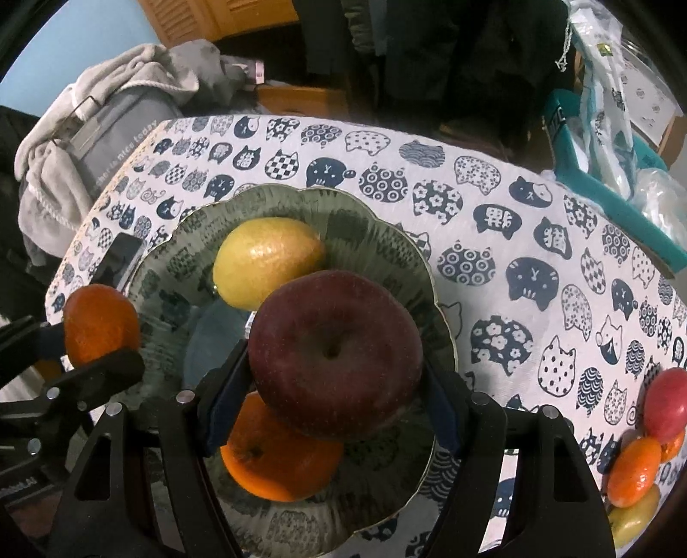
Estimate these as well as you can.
1. Range to the point at column 257, row 181?
(A) 0.367 m
(B) 0.250 m
B
2. What's farther from the viewpoint: the point at column 485, row 250 or the point at column 124, row 244?
(A) the point at column 485, row 250
(B) the point at column 124, row 244
B
3. distance from camera to the point at column 224, row 222?
(A) 0.212 m
(B) 0.122 m
A
4. Which has the larger depth value, the point at column 486, row 277 or the point at column 486, row 176?
(A) the point at column 486, row 176
(B) the point at column 486, row 277
A
5. What's the distance to the point at column 284, row 357 from the camera position?
(A) 0.375 m
(B) 0.177 m
(C) 0.084 m
(D) 0.792 m
C
